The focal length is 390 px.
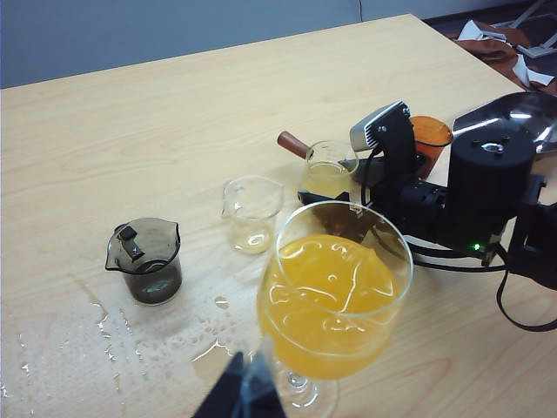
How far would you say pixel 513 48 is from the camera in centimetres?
254.7

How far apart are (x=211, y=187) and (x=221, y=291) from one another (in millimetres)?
140

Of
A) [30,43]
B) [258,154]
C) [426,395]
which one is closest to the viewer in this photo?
[426,395]

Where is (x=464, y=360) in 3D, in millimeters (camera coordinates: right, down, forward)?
(164, 138, 364)

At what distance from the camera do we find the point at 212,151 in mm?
513

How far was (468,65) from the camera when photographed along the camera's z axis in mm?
721

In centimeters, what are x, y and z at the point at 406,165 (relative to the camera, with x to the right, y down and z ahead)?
(11.8, -4.3, 38.5)

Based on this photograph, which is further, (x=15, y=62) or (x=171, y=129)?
(x=15, y=62)

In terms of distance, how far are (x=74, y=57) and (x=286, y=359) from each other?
1.707 meters

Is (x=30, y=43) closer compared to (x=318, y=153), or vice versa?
(x=318, y=153)

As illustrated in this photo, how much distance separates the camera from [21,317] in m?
0.351

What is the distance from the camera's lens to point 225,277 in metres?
0.396

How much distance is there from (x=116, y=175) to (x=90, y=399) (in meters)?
0.250

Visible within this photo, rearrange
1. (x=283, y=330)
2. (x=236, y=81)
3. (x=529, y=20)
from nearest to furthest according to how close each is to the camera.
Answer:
(x=283, y=330) → (x=236, y=81) → (x=529, y=20)

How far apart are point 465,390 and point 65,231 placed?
0.414m

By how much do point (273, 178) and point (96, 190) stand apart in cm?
20.6

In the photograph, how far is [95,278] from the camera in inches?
15.05

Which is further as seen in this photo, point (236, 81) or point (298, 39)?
point (298, 39)

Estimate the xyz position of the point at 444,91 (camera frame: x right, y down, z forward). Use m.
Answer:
(0.261, -0.195, 0.656)

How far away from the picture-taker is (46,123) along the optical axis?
1.697 ft

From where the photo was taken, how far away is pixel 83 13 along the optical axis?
4.785 ft

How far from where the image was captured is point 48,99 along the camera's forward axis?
1.799 ft

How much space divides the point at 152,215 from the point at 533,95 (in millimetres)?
557
